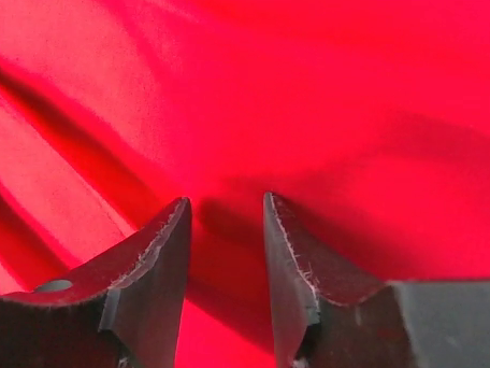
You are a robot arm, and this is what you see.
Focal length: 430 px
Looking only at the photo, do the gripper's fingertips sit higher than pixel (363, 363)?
Yes.
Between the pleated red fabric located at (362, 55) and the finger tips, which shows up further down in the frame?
The finger tips are further down in the frame.
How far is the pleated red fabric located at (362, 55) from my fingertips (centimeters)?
My estimate: 6.7 centimetres.
